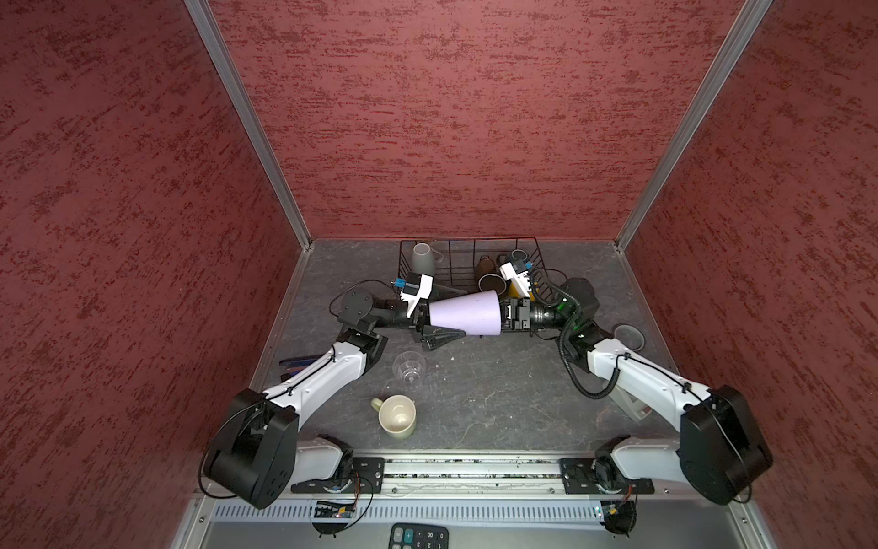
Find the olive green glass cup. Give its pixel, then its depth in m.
(485, 264), 1.040 m
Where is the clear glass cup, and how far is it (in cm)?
(410, 364), 88.0 cm
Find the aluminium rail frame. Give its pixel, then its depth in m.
(509, 487), 0.741 m
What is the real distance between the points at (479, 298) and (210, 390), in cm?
68.7
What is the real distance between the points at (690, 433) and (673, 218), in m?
0.77
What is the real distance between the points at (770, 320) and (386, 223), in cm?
108.3
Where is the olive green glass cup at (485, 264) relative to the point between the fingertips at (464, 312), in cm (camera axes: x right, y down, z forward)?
8.4, -10.2, 39.6
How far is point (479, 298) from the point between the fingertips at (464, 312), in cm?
4.4
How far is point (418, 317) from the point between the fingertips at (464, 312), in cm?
9.1
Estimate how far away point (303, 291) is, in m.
1.10
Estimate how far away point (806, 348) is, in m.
0.63
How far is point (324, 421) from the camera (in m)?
0.83
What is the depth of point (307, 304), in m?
1.06
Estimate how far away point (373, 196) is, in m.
1.12
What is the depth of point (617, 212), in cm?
117.8
